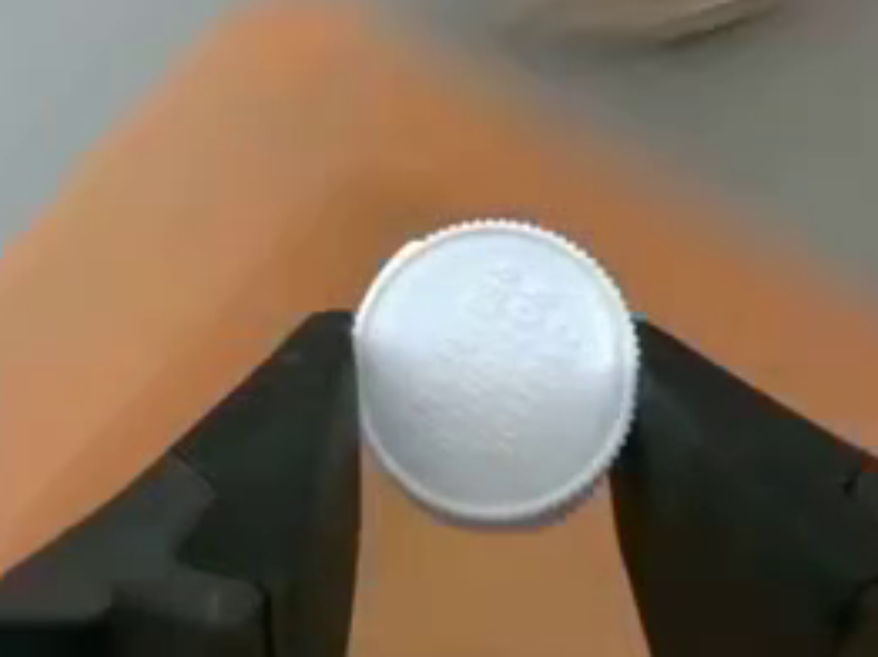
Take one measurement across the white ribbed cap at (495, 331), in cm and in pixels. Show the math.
Physical size: about 2.6 cm
Edge pixels: (495, 219), (495, 524)
Size in pixels = 524 - 219 = 305 px
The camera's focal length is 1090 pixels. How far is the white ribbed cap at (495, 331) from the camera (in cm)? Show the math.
Distance from the camera = focal length * physical size / size in pixels = 1090 * 2.6 / 305 = 9.3 cm
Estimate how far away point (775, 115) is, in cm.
28.2
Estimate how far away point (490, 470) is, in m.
0.092
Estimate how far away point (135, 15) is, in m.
0.325
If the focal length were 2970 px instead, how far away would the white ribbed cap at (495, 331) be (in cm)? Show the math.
Distance from the camera = focal length * physical size / size in pixels = 2970 * 2.6 / 305 = 25.3 cm
